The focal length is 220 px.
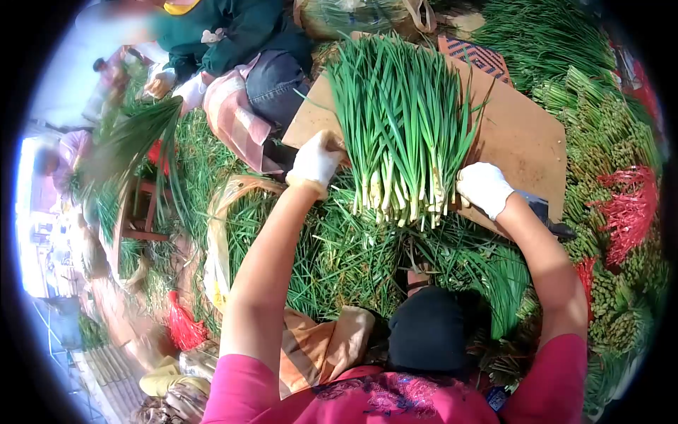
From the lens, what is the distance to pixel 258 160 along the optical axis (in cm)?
56.0

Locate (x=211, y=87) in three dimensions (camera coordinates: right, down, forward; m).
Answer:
(-0.338, -0.312, 0.398)

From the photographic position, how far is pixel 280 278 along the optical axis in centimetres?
28.2

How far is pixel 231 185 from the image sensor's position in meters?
0.715

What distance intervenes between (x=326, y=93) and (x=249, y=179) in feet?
1.434

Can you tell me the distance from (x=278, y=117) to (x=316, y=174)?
0.713 ft

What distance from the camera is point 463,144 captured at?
1.187 feet

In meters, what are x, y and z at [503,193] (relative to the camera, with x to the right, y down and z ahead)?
(0.235, -0.030, 0.263)

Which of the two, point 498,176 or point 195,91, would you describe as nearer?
point 498,176

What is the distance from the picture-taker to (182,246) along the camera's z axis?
938 millimetres

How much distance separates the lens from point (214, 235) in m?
0.681

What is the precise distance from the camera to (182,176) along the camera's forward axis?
0.866m

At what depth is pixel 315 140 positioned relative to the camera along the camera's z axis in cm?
35.0

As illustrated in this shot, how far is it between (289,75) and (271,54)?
8.5 cm

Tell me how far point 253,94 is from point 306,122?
14.7 cm

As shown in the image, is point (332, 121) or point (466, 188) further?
point (332, 121)

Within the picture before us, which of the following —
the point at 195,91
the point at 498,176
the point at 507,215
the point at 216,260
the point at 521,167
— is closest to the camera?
the point at 507,215

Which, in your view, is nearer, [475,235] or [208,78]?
[208,78]

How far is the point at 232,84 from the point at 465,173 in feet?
1.743

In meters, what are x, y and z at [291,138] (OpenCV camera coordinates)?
(-0.118, -0.159, 0.437)

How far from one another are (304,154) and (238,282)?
0.227 meters

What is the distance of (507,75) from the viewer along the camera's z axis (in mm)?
486

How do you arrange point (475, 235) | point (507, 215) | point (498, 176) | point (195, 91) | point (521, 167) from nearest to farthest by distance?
1. point (507, 215)
2. point (498, 176)
3. point (521, 167)
4. point (195, 91)
5. point (475, 235)
